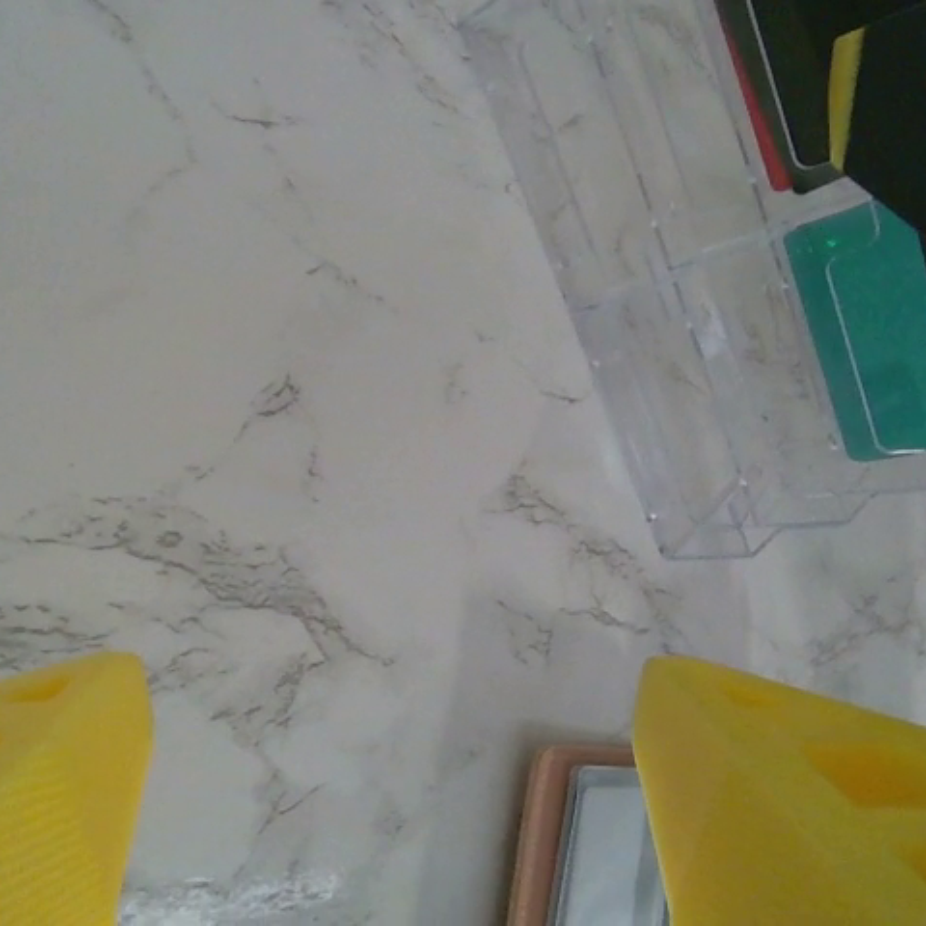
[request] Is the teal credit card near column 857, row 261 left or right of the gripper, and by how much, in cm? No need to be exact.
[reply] Right by 15 centimeters
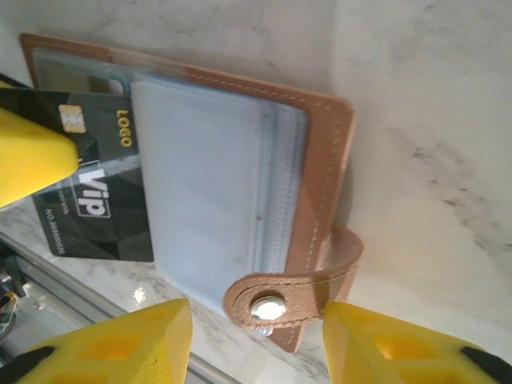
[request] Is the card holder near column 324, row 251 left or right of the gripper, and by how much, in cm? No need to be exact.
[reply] Right by 2 centimeters
